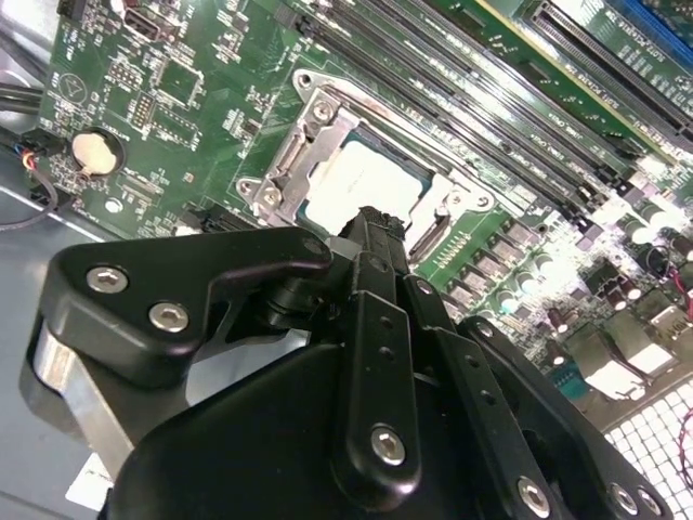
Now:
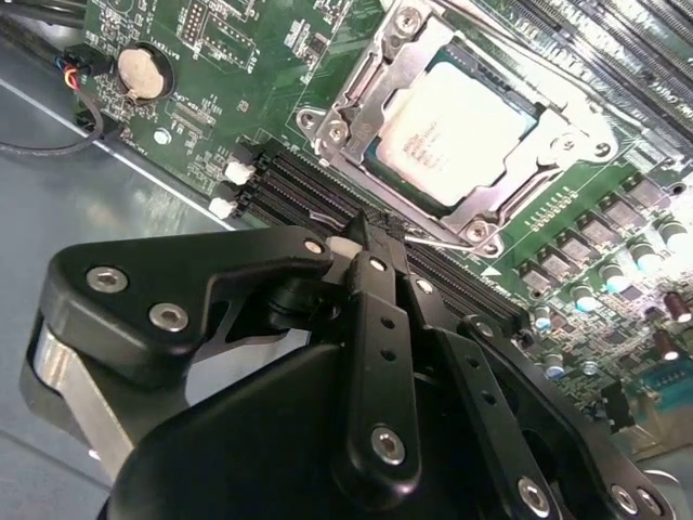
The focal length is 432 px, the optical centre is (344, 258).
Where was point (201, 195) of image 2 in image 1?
hidden
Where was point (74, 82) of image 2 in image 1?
[31, 164]
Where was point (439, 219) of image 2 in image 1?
hidden
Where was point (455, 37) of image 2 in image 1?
[361, 122]
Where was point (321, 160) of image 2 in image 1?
[259, 220]
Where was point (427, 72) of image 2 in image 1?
[341, 148]
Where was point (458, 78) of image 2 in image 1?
[366, 153]
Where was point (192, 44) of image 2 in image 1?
[140, 128]
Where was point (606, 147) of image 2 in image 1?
[486, 200]
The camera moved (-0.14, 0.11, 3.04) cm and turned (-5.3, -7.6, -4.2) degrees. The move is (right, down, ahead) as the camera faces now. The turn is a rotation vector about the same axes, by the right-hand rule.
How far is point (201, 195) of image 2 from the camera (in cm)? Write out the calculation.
In image 1: hidden, so can't triangulate
Depth ~ 20.6 cm
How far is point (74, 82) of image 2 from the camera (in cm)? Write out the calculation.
In image 1: (31, 164)
Lens distortion: small
Corrected for the turn = (31, 164) rotated by (5.3, 7.6, 4.2) degrees = (113, 111)
Parallax in x = 113 - 74 = 39 px
Pixels from centre = 113 - 344 = -231 px
Depth = (focal length * move right - pixels from centre * move ahead) / parallax = (432 * (-0.14) - (-231) * 3.04) / 39 = (-60.48 - (-702.24)) / 39 = 641.76 / 39 = 16.5 cm
